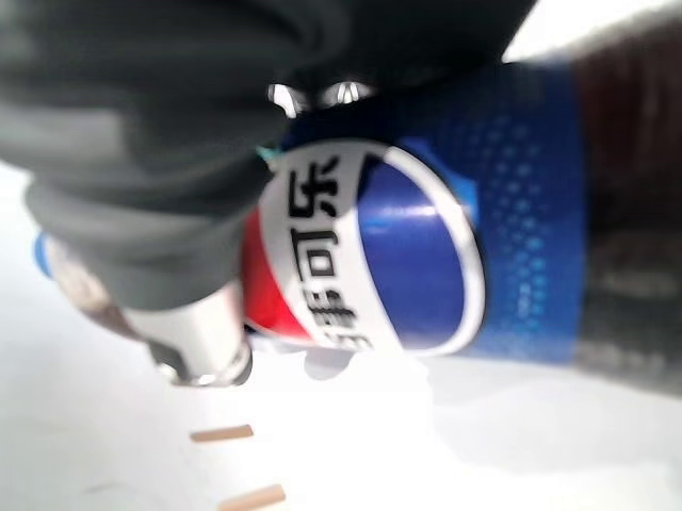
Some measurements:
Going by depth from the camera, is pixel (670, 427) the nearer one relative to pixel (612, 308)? no
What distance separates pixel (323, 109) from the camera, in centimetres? 8.9 cm
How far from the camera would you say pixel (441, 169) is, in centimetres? 7.0 cm
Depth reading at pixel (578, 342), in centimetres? 7.1 cm
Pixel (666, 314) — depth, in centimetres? 5.7 cm
